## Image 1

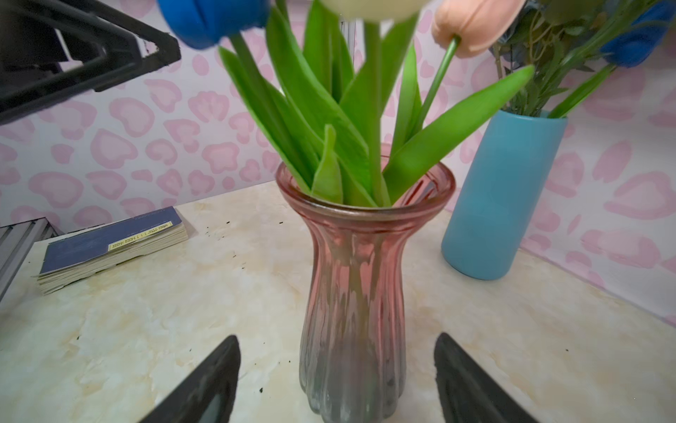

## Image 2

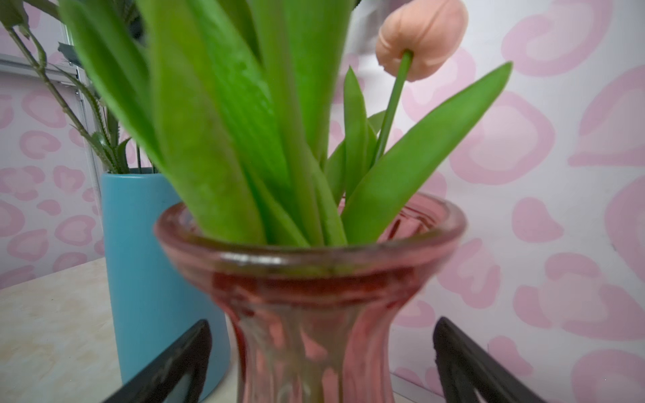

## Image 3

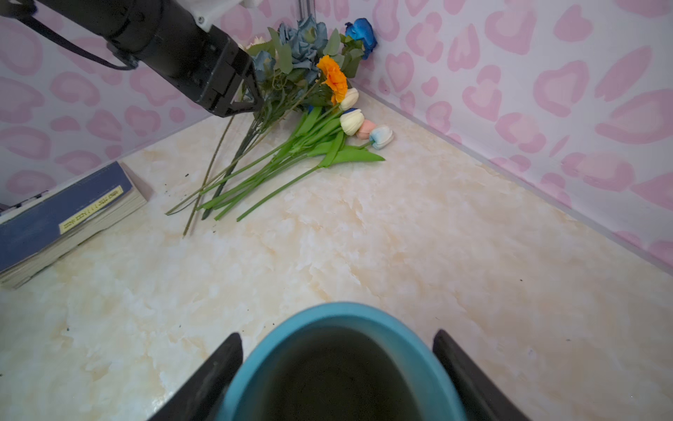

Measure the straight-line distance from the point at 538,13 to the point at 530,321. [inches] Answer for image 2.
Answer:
Roughly 9.4 inches.
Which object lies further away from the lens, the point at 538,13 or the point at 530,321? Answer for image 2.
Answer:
The point at 530,321.
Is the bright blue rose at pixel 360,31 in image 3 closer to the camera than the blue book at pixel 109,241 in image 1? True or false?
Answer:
False.
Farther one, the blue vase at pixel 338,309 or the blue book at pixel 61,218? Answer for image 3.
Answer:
The blue book.
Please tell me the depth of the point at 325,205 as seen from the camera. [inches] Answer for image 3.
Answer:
Roughly 14.8 inches.
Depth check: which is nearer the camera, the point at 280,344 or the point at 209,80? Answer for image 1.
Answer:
The point at 280,344.
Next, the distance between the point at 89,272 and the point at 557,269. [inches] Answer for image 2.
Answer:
Roughly 29.8 inches.
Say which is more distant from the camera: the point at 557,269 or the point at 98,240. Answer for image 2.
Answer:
The point at 98,240.
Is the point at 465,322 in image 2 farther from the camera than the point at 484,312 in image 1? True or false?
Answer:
False.
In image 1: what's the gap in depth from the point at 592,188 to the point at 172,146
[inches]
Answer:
Roughly 7.9 inches.
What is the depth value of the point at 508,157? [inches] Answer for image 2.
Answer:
Roughly 7.6 inches.
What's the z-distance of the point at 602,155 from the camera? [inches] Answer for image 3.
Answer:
Roughly 12.6 inches.
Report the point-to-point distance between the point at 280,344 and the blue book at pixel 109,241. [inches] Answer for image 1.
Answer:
Roughly 13.7 inches.
